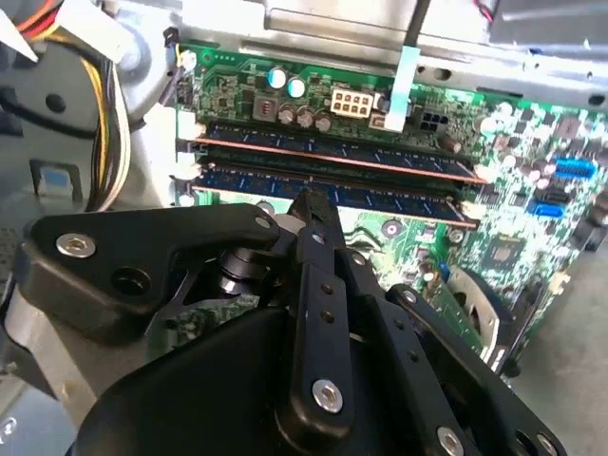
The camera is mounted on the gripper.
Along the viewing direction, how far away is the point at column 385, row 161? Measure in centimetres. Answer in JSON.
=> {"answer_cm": 17.6}
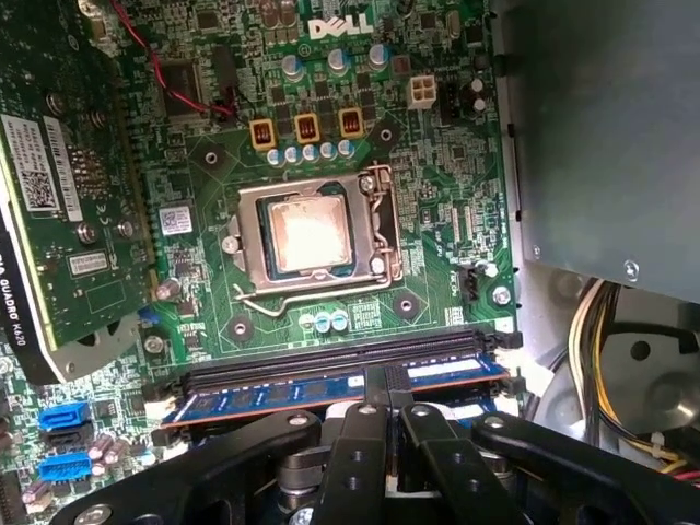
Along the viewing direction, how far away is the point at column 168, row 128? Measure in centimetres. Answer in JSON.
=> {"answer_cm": 18.2}
